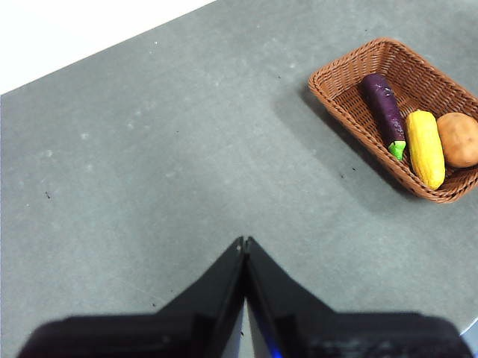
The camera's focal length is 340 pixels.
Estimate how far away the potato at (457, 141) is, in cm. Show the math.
Real span ≈ 8.6 cm
Endpoints: (457, 112), (457, 167)
Span in pixels = 167 − 112 = 55 px
Distance from the camera = focal length × real span ÷ span in pixels = 340 × 8.6 ÷ 55 = 53.2 cm
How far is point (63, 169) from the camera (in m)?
0.579
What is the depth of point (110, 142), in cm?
60.4
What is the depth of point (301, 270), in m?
0.474
